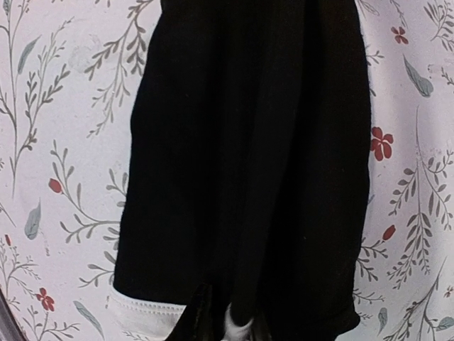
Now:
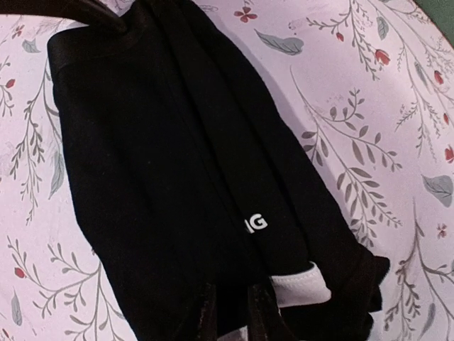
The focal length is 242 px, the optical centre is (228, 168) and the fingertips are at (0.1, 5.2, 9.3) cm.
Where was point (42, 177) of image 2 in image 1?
[131, 91]
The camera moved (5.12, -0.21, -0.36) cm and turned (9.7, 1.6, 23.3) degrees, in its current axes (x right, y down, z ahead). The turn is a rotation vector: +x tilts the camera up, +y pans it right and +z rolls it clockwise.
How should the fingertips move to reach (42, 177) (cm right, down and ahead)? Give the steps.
Match in image 1: (131, 91)
Lens distortion: too large to triangulate
Estimated depth ≈ 11.2 cm
Right of the camera ≈ -10.8 cm
Down from the camera ≈ 0.5 cm
From the fingertips = (right, down, depth) - fingertips = (-10.8, 0.5, 11.2) - (0.1, 5.2, 9.3) = (-10.9, -4.7, 1.9) cm
Would the fingertips close on that exact spot? no
